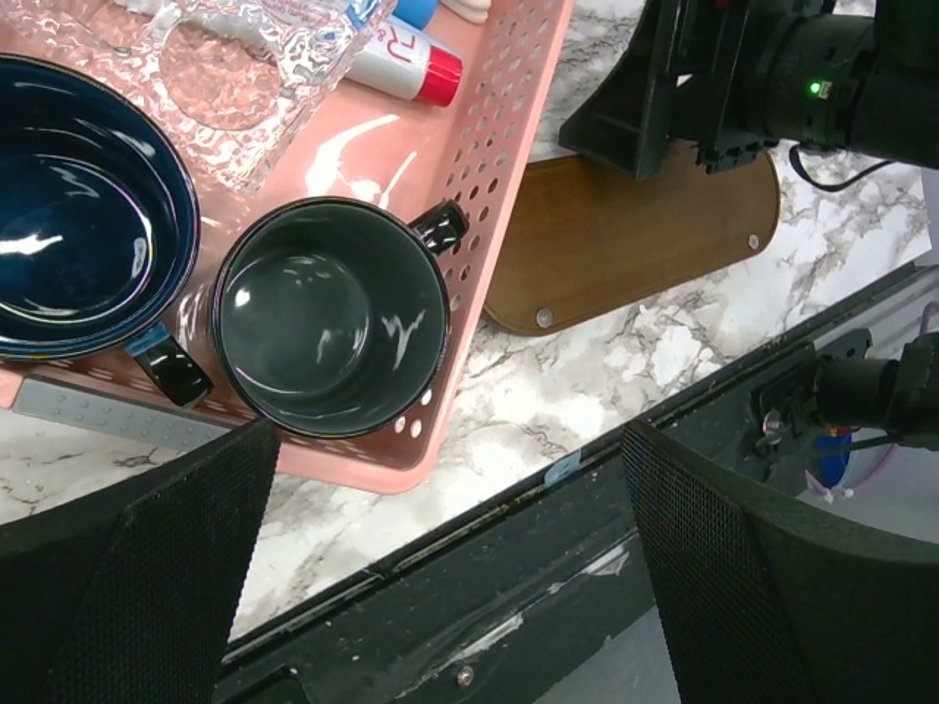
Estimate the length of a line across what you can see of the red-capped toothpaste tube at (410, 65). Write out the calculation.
Physical span ≈ 3.2 cm
Endpoints: (394, 96), (426, 38)
Span in pixels = √((426 − 394)² + (96 − 38)²) = 66 px
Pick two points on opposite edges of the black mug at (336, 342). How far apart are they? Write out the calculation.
Physical span ≈ 8.9 cm
Endpoints: (333, 438), (342, 199)
Span in pixels = √((342 − 333)² + (438 − 199)²) = 239 px
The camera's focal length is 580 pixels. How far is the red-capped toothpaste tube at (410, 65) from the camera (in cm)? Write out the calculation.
Distance = focal length × physical span / span in pixels = 580 × 3.2 / 66 = 28.1 cm
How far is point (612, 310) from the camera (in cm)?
37.7
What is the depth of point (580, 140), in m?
0.345
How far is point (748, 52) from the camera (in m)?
0.275
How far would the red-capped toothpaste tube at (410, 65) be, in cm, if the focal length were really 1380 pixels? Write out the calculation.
Distance = focal length × physical span / span in pixels = 1380 × 3.2 / 66 = 66.9 cm
